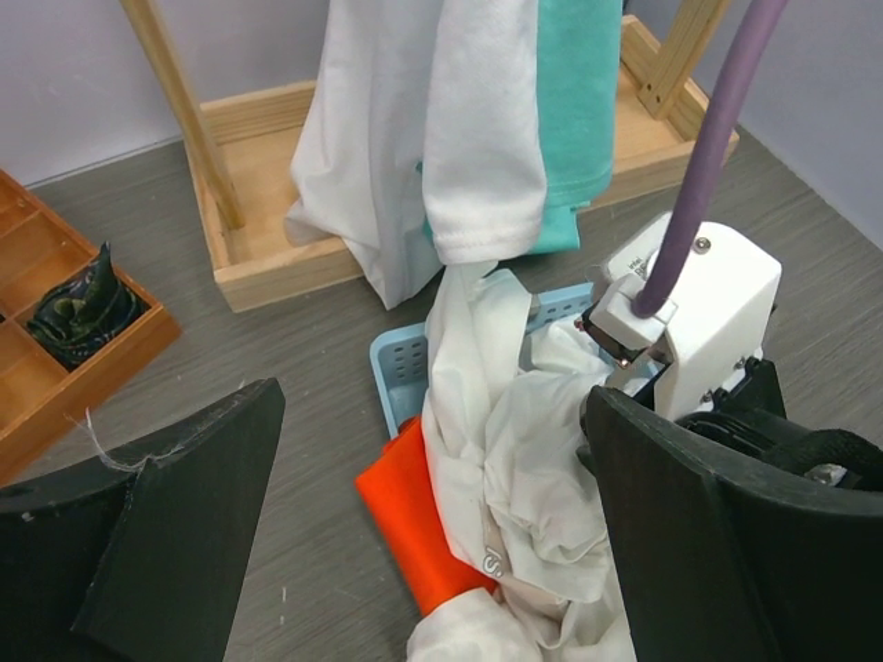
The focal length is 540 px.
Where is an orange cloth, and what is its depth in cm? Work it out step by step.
Location: (393, 486)
Endpoints: (385, 448), (455, 596)
Size in the image = sqrt((455 - 385)^2 + (596 - 448)^2) = 164 px
True size: about 9.9 cm
Distance from the camera = focal length * true size / size in the image = 540 * 9.9 / 164 = 32.6 cm
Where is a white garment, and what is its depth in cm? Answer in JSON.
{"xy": [375, 117], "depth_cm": 31.8}
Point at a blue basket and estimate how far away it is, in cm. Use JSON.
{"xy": [400, 348], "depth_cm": 43.1}
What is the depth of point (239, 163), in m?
0.60
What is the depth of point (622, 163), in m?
0.56
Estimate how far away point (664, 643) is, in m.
0.10
